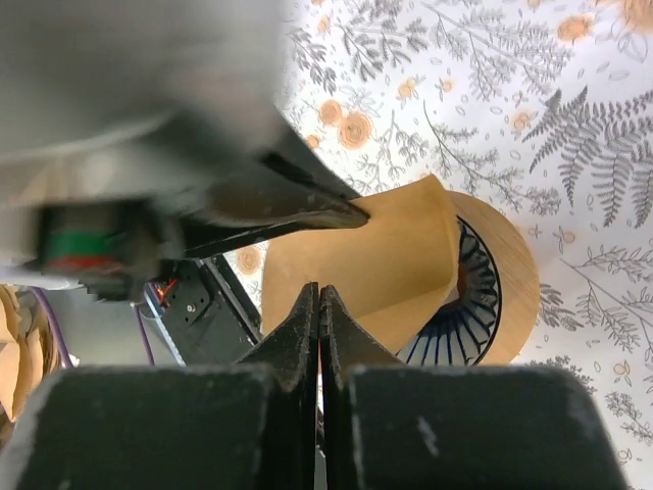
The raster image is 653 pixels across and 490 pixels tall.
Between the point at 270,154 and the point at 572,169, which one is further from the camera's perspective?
the point at 572,169

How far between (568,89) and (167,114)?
1.191 ft

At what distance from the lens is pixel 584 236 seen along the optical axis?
32.1cm

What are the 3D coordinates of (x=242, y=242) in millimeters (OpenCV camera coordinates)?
(-35, -2, 170)

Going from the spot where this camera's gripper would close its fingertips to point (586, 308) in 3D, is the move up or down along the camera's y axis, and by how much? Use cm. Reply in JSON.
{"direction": "down", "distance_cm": 3.3}

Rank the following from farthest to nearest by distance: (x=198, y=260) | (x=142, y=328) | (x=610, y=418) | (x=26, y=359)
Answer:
1. (x=26, y=359)
2. (x=142, y=328)
3. (x=198, y=260)
4. (x=610, y=418)

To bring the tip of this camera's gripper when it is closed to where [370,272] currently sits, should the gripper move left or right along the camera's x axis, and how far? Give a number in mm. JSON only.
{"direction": "right", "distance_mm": 25}

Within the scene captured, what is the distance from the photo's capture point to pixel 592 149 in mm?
320

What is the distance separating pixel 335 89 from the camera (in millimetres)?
448

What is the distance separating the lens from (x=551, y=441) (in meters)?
0.031

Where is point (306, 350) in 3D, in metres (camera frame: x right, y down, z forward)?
(-0.004, 0.022, 0.086)

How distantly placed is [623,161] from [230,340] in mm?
448

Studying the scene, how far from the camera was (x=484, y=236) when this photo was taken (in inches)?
8.91

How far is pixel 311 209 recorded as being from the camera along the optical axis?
0.139 m

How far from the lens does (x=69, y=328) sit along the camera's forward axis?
0.711 meters

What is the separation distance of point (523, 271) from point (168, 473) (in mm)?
224

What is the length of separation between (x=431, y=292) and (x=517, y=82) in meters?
0.259

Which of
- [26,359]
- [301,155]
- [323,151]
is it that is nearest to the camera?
[301,155]

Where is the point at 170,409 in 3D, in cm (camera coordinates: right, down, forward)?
(-1.2, 1.3, 3.2)

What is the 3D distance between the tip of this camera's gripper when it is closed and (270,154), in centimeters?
5.6

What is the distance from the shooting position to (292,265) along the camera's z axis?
20.6 centimetres

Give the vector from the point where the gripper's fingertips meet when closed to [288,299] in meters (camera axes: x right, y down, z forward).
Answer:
(-0.016, 0.009, 0.053)

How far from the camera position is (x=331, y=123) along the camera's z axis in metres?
0.449

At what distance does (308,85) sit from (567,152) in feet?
0.927

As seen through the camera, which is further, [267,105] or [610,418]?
[610,418]

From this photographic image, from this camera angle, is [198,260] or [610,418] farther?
[198,260]

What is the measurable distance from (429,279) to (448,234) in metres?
0.023
